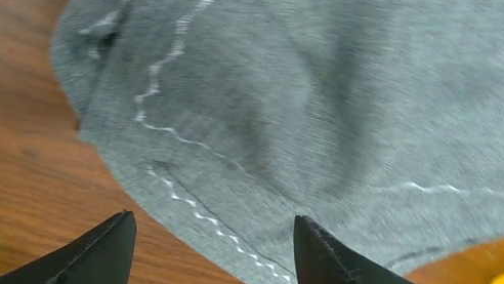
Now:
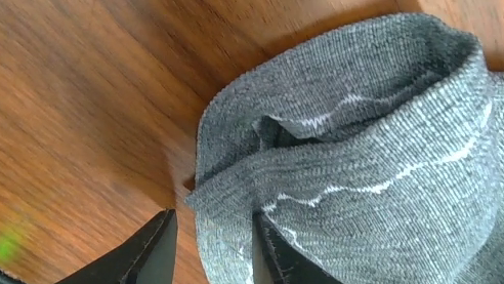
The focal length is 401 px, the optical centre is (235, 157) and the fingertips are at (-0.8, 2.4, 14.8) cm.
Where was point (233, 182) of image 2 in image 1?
[102, 105]
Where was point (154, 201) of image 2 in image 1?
[61, 152]
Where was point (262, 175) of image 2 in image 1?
[117, 90]
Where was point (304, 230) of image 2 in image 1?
[171, 120]
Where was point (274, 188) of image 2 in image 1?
[129, 95]
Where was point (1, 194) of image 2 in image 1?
out of view
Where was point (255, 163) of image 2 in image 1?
[106, 81]
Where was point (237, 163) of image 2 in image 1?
[96, 89]
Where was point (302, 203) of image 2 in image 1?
[150, 94]
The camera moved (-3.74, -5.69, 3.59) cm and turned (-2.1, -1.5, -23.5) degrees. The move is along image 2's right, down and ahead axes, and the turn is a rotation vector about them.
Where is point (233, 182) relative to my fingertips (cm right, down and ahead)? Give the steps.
In image 1: (102, 105)
Lens distortion: small
Without the rotation = (102, 105) rotated by (2.1, 1.5, 23.5) degrees = (147, 44)
Disparity in y = 44 - 182 = -138 px
Pixels from centre = 44 - 157 = -113 px
Depth = (focal length * move down - pixels from centre * move ahead) / disparity = (401 * (-5.69) - (-113) * 3.59) / (-138) = (-2281.69 - (-405.67)) / (-138) = -1876.02 / (-138) = 13.6 cm
Right of the camera = (x - centre x) * depth / focal length = (233 - 235) * 13.6 / 401 = -0.1 cm
Down from the camera = (y - centre y) * depth / focal length = (182 - 157) * 13.6 / 401 = 0.8 cm
Offset = (right, down, depth) - fingertips = (-0.1, 0.8, 13.6) - (-0.8, 2.4, 14.8) = (0.7, -1.6, -1.2) cm
Between the fingers? no
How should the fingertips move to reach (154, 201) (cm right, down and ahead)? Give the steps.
In image 1: (61, 152)
Lens distortion: small
Without the rotation = (61, 152) rotated by (2.1, 1.5, 23.5) degrees = (92, 71)
Disparity in y = 71 - 201 = -130 px
Pixels from centre = 71 - 157 = -86 px
Depth = (focal length * move down - pixels from centre * move ahead) / disparity = (401 * (-5.69) - (-86) * 3.59) / (-130) = (-2281.69 - (-308.74)) / (-130) = -1972.95 / (-130) = 15.2 cm
Right of the camera = (x - centre x) * depth / focal length = (154 - 235) * 15.2 / 401 = -3.1 cm
Down from the camera = (y - centre y) * depth / focal length = (201 - 157) * 15.2 / 401 = 1.7 cm
Offset = (right, down, depth) - fingertips = (-3.1, 1.7, 15.2) - (-0.8, 2.4, 14.8) = (-2.3, -0.7, 0.4) cm
Between the fingers? maybe
